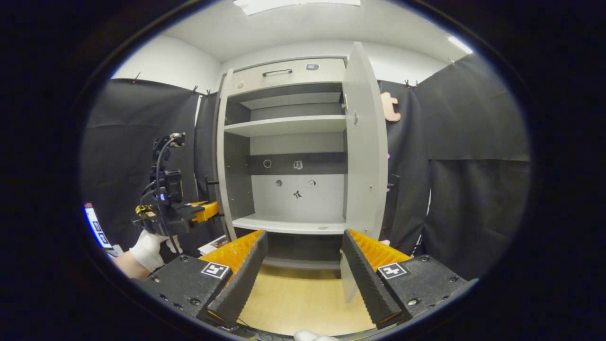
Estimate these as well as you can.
What's the depth to the pale grey shoe cabinet at pixel (284, 125)? 53.5 centimeters
distance the pale grey shoe cabinet at pixel (284, 125) and the dark handle at pixel (277, 72) 26.2 centimeters
From where this photo was taken, how far away is the dark handle at pixel (277, 72)? 46.4 centimeters
What's the camera depth reading for the surface at (294, 114)? 74.5 centimeters
Who's closer to the camera, the surface at (431, 136) or the surface at (387, 163)? the surface at (387, 163)
how far is it the surface at (287, 195) to the surface at (378, 161) 70.1 centimeters
Estimate, in the real 3D scene, the distance from the surface at (294, 114) to the surface at (431, 136). 101.3 centimeters
